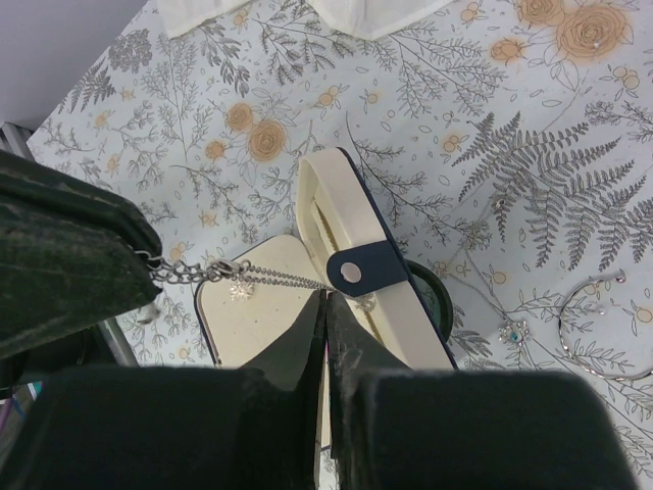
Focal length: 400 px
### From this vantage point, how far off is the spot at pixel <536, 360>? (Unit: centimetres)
Maybe 26.8 cm.

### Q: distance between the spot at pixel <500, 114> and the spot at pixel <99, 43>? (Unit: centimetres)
Estimated: 47.9 cm.

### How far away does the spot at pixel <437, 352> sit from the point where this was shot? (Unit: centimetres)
Looks like 17.9 cm.

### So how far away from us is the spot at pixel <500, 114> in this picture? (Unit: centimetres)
29.7 cm or so.

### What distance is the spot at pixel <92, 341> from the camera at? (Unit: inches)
Looks like 15.5 in.

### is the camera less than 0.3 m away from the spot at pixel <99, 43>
No.

